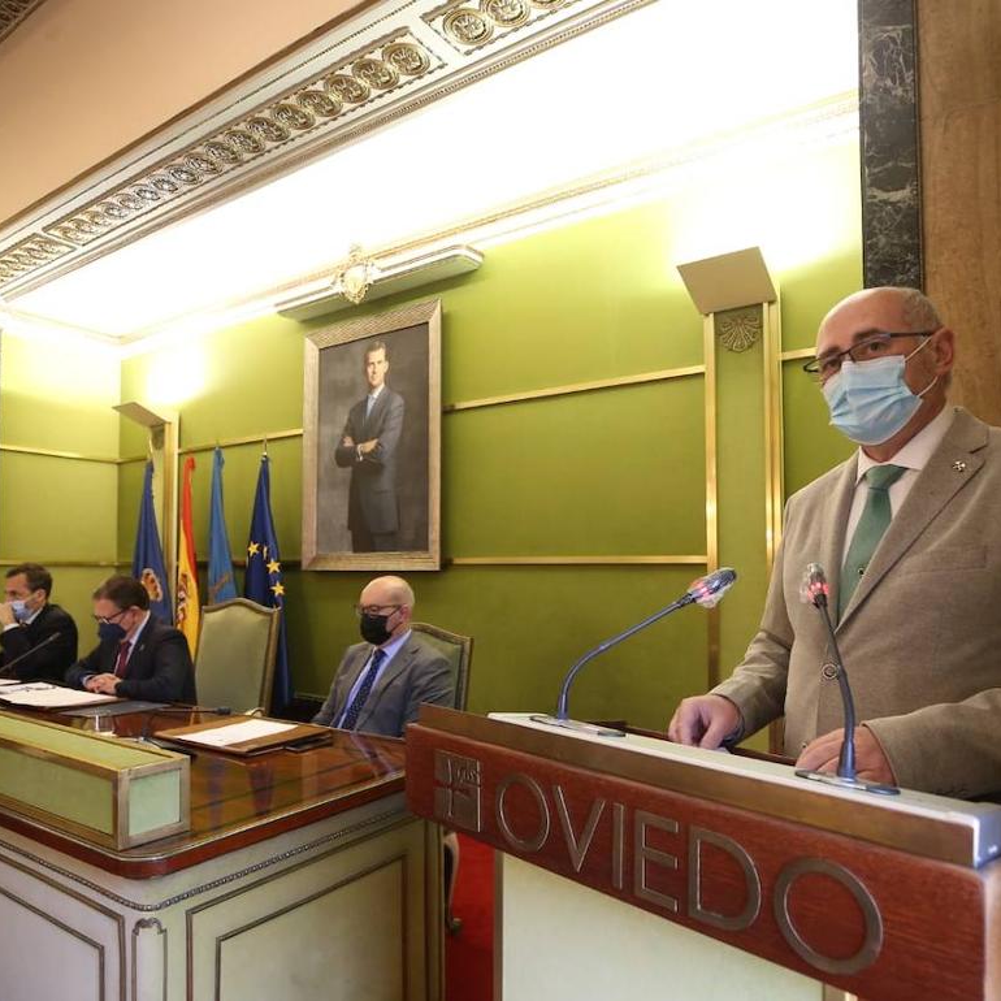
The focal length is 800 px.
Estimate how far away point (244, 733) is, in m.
2.37
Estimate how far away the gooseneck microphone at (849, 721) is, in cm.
81.0
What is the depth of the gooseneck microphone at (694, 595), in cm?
108.0
